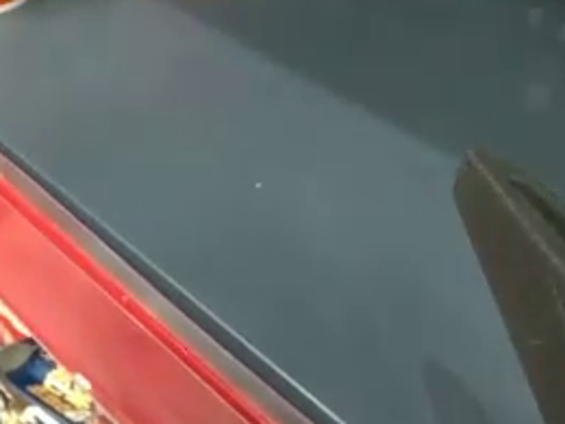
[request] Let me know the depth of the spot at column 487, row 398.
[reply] 230 mm
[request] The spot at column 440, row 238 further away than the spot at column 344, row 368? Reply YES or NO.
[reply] YES
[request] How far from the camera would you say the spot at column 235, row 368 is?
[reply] 225 mm
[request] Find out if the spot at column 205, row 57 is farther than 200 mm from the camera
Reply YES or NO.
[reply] YES
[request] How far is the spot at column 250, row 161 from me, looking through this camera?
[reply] 287 mm
